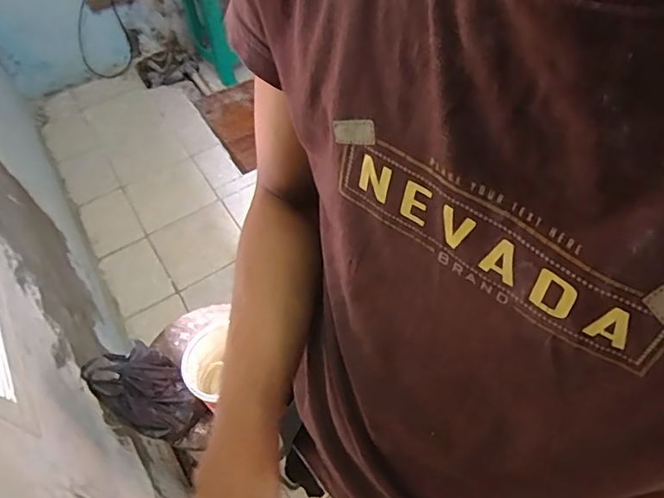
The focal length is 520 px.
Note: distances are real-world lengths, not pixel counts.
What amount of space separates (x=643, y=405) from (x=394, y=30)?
0.651 ft

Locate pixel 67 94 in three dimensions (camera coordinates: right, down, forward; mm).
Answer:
(-1221, -718, 2522)

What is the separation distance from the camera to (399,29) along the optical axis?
21.5cm

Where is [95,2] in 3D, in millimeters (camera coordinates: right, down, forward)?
(-1087, -1142, 2507)

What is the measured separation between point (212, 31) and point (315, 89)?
2.434 m

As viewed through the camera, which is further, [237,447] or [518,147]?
[237,447]

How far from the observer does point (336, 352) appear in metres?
0.383

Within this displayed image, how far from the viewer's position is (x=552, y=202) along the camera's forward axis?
202 mm

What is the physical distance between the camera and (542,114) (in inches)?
7.18

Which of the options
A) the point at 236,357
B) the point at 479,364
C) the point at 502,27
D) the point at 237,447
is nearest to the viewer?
the point at 502,27

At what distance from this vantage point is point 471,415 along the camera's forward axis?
30.3 cm

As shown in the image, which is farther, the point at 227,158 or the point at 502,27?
the point at 227,158

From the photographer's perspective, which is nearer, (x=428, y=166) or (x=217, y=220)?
(x=428, y=166)

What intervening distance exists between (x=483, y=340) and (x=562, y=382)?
0.138ft

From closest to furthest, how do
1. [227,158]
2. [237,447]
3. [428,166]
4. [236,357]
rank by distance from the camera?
[428,166] → [237,447] → [236,357] → [227,158]

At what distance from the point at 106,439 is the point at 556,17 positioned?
1.202 m

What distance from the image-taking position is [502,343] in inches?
9.99

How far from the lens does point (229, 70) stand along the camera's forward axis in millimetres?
2439

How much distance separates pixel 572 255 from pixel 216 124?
228.4cm

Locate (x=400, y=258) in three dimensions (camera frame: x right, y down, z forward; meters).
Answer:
(0.037, 0.005, 0.277)

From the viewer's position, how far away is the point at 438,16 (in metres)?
0.194

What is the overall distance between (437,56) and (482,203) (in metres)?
0.063

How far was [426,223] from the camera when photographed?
0.250 m
